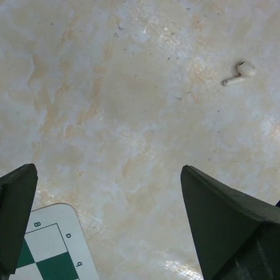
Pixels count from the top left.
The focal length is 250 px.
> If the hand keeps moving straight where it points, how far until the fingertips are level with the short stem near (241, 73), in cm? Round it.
13
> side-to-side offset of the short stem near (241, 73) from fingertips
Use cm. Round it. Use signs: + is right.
+13
